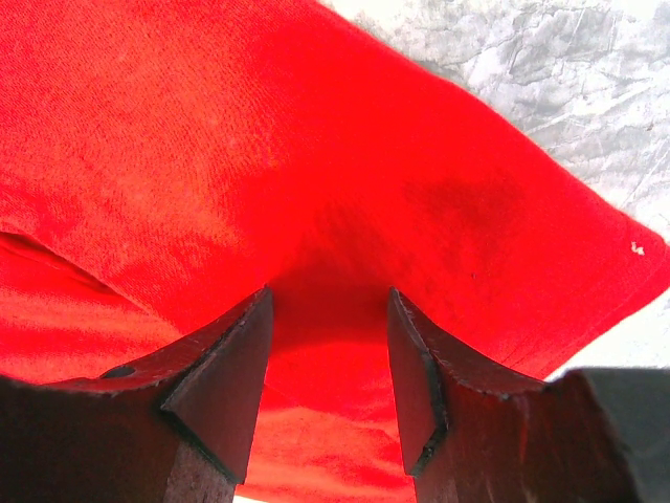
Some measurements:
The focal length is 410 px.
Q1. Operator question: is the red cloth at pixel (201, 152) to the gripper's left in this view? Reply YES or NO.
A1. YES

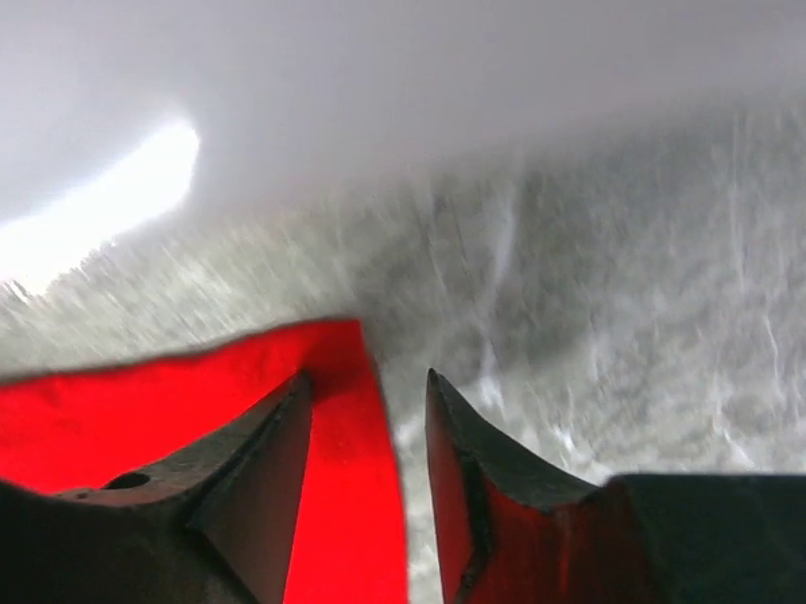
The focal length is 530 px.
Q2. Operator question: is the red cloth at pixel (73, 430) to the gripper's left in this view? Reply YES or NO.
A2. YES

